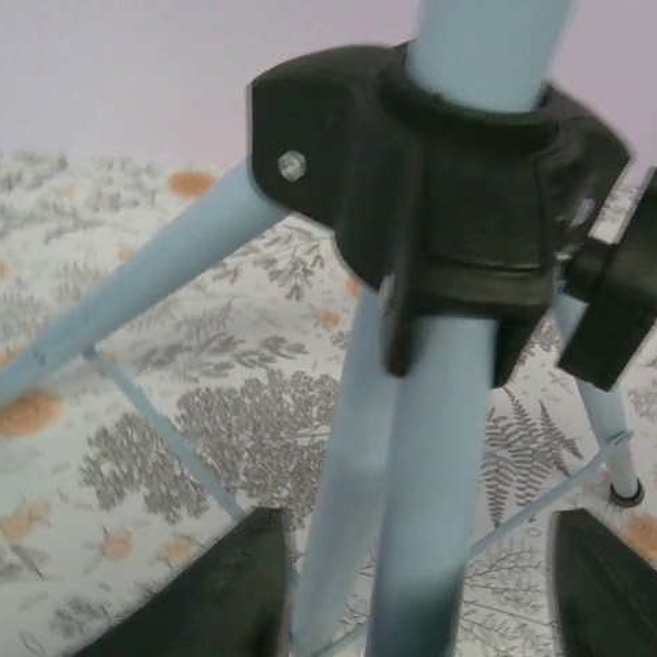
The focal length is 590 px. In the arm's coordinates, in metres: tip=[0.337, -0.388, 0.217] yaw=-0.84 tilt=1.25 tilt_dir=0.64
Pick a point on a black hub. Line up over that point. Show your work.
Black hub: at (459, 192)
Where the gripper would land: (423, 541)
Offset right in the image ≈ -0.007 m (measured parallel to the ground, though from here the point appears right of the landing spot)
Offset up in the image ≈ 0.022 m
Image right, in the arm's axes = (cos(yaw), sin(yaw)) = (cos(-0.84), sin(-0.84)) = (0.667, -0.745)
Image up, in the arm's axes = (-sin(yaw), cos(yaw)) = (0.745, 0.667)
Move = offset right × image right + offset up × image up = -0.007 × (0.667, -0.745) + 0.022 × (0.745, 0.667) = (0.012, 0.020) m
New position = tip + move = (0.337, -0.388) + (0.012, 0.020) = (0.349, -0.368) m
Length of the move = √(0.012² + 0.020²) = 0.023 m
Lined up before moving (within 0.02 m)? 0.023 ≥ 0.02, so no
